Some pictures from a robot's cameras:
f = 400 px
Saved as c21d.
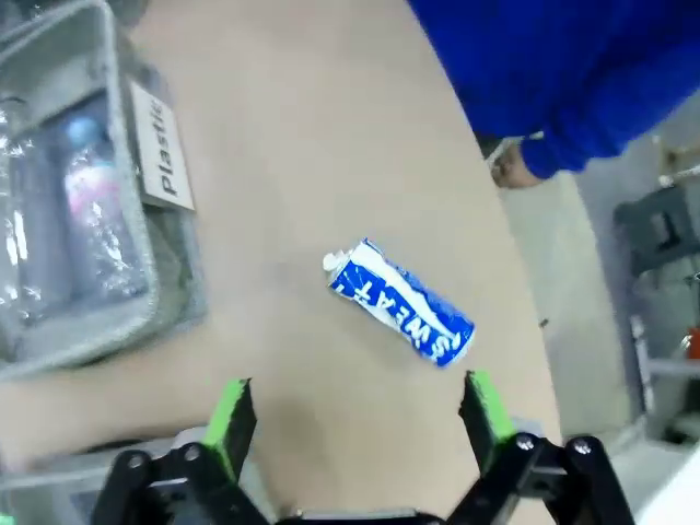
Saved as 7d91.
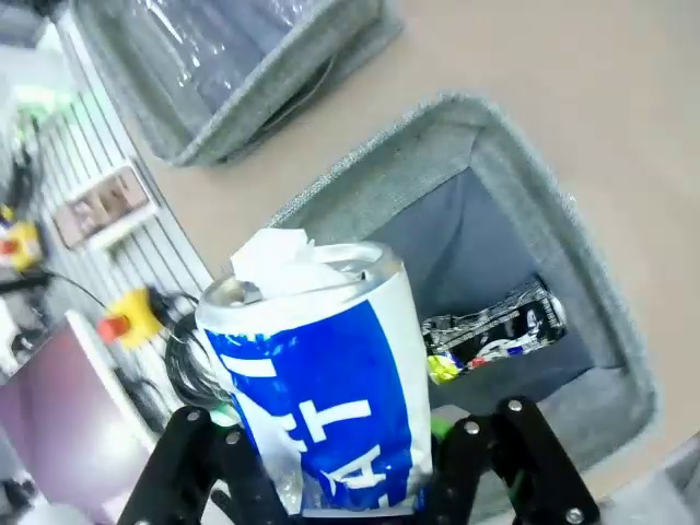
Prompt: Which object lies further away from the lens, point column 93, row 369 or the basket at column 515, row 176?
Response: point column 93, row 369

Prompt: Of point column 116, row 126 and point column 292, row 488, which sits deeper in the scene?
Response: point column 116, row 126

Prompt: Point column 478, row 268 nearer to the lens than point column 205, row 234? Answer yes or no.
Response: yes

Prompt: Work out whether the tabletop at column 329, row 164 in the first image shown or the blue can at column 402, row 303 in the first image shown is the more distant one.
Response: the tabletop

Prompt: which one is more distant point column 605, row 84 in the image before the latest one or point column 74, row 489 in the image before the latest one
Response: point column 605, row 84 in the image before the latest one

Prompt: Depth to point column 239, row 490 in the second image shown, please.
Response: approximately 8.3 centimeters

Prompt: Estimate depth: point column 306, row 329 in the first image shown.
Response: approximately 33.9 centimeters

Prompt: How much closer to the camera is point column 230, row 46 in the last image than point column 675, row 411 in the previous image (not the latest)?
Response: 108.9 centimeters

